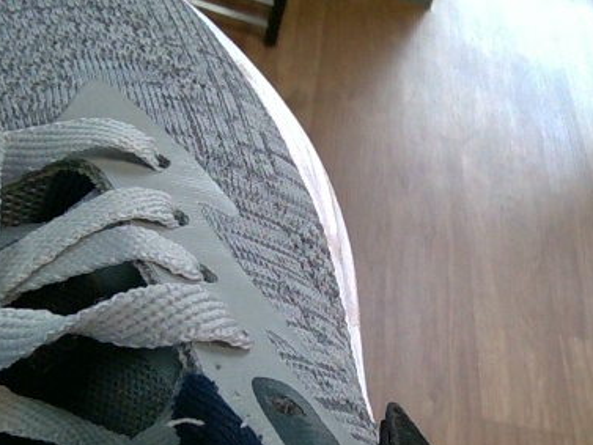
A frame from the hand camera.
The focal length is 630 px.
How far does the point at (76,68) lie from the point of view of this shot, in m? Just the number.
0.137
Checking: how far is the point at (560,65) from my camera right now, in m? Just the number.
1.184
Please determine whether the point at (416,96) is closer to the camera than the point at (370,0). Yes or no?
yes
The point at (578,203) vs the point at (208,153): is the first one nearer the camera? Yes or no?
no
The point at (76,68) and the point at (560,65): distance, in m? Just the number.
1.207
what is distance of the point at (412,279) to the camera
Measure in m. Just the number.
0.733
How far is the point at (578,203) located from the point at (416,96), in m? Just the number.
0.290
Straight-line distance, the point at (208,153) to the point at (370,0), in m? Just the number.
1.080
